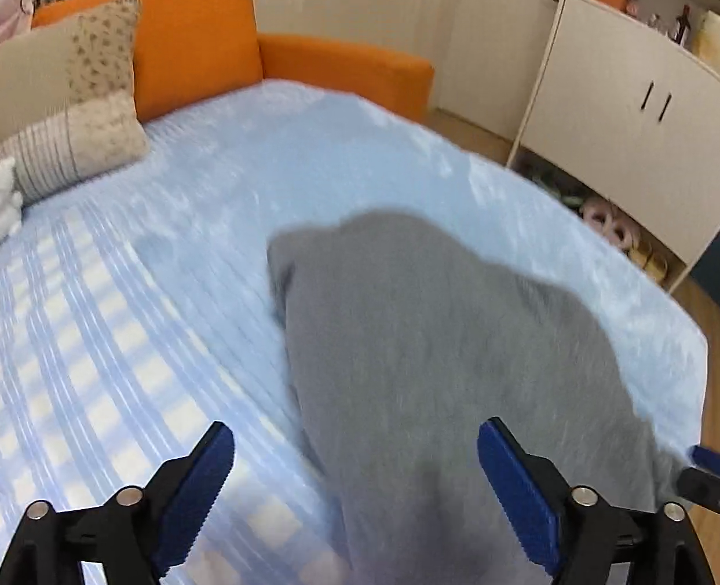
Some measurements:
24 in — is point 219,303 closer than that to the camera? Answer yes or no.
Yes

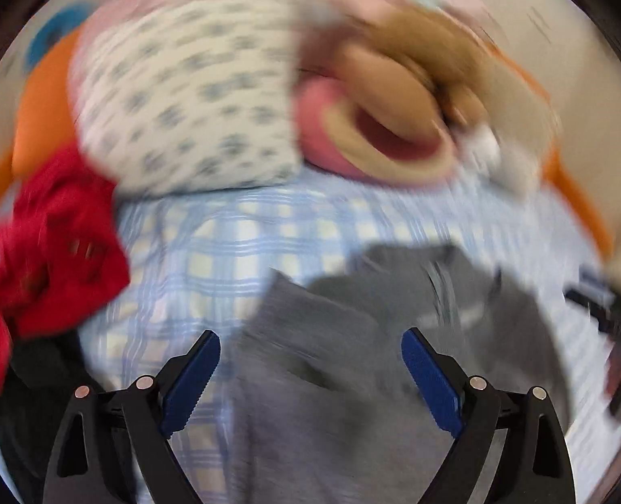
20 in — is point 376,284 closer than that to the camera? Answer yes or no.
Yes

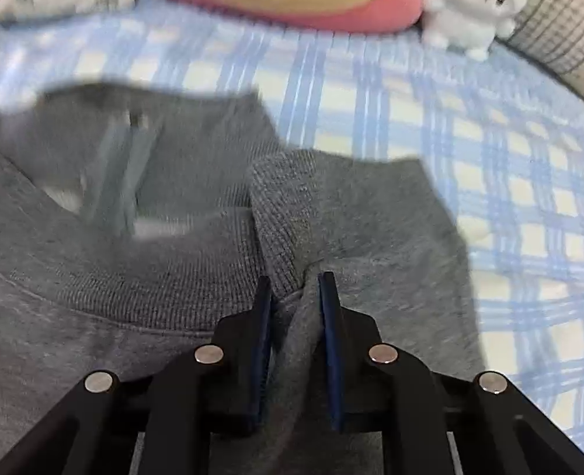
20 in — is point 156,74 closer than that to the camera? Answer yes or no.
Yes

